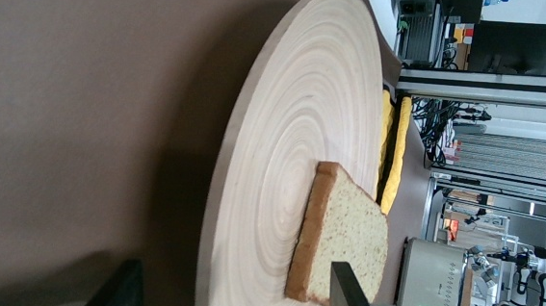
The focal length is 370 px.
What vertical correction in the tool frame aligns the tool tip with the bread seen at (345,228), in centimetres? Down 3.5cm
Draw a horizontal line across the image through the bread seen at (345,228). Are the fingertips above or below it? Below
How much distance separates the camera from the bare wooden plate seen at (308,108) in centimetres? 27.6cm
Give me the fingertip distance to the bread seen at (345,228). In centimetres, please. 18.1cm
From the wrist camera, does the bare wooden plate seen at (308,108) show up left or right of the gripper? Right
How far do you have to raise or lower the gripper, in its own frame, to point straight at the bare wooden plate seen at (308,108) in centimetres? Up 7.0cm
